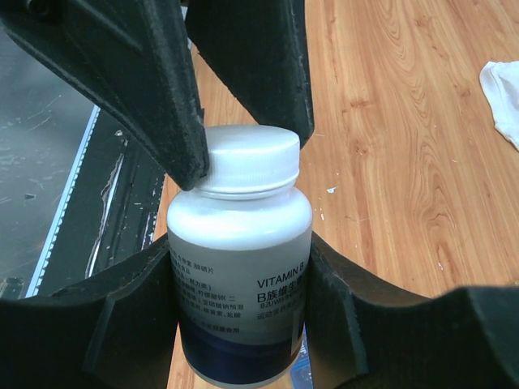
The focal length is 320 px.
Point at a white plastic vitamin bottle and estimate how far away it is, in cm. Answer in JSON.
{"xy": [240, 228], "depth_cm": 9.0}
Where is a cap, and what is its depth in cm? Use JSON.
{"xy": [253, 158], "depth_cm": 8.6}
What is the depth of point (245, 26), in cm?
10.7
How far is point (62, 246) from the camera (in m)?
0.38
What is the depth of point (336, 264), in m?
0.10
